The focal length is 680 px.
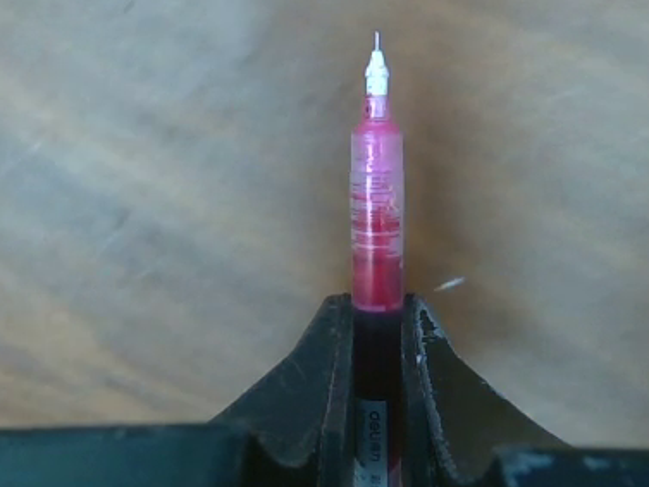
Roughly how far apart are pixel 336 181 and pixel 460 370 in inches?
2.51

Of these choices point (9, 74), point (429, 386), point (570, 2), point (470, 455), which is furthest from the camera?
point (9, 74)

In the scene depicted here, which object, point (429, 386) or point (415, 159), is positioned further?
point (415, 159)

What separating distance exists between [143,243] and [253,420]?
3.47 inches

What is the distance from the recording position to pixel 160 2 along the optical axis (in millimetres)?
146

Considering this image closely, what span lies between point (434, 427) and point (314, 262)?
0.08 metres

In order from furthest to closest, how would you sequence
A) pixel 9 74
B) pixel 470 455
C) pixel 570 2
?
pixel 9 74, pixel 570 2, pixel 470 455

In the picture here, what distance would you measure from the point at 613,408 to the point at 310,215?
0.279 ft

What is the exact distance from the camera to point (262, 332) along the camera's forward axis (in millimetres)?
163

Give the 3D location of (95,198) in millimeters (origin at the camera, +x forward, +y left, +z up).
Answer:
(160, 52, 10)

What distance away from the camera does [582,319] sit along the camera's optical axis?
151mm

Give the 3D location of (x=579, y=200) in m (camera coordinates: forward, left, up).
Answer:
(0.145, -0.056, 0.009)

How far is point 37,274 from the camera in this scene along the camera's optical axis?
0.17 metres

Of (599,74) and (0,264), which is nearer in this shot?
(599,74)

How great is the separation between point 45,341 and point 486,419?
0.13 meters

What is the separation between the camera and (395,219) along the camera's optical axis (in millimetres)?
125

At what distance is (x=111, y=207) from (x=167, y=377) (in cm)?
4.4

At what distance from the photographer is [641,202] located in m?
0.14

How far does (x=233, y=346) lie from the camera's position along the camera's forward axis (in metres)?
0.17

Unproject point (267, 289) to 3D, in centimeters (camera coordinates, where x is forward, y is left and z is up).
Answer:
(16.0, 1.3, -1.1)

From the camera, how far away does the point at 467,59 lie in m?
0.14

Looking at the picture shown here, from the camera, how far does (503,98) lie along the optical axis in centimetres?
14.1
